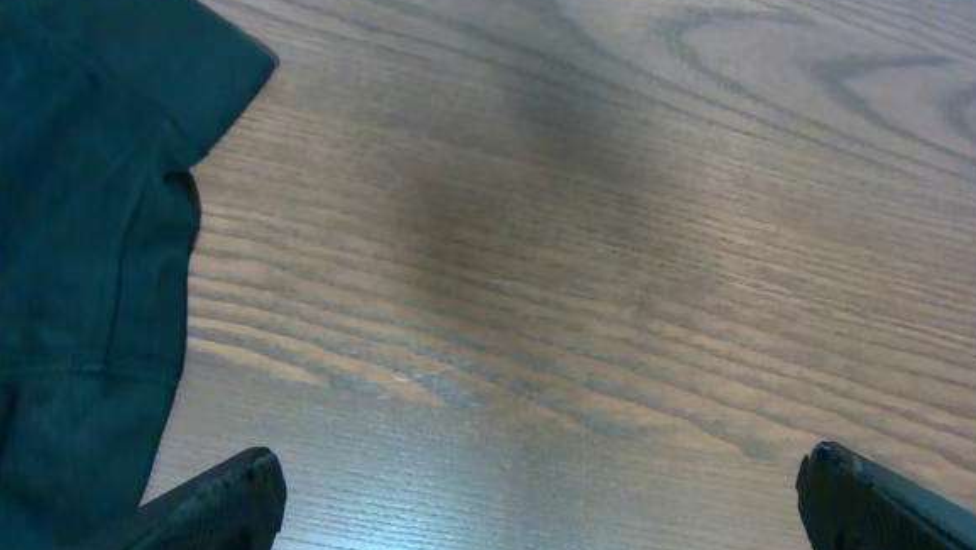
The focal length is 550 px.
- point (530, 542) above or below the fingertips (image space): below
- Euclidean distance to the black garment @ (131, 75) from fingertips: 32.9 cm
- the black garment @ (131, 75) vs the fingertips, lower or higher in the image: higher
